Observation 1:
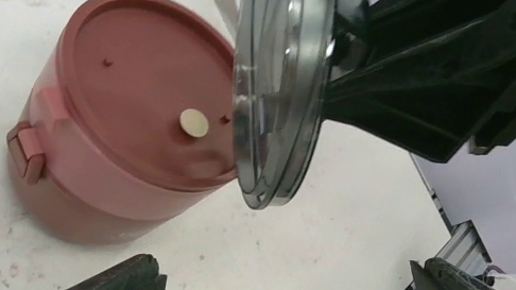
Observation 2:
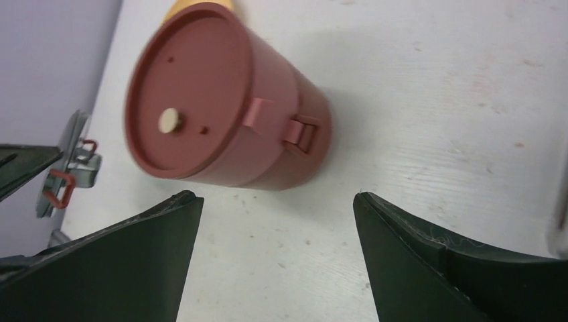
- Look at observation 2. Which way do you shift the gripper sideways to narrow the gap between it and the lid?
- Left
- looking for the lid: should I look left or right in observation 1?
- Left
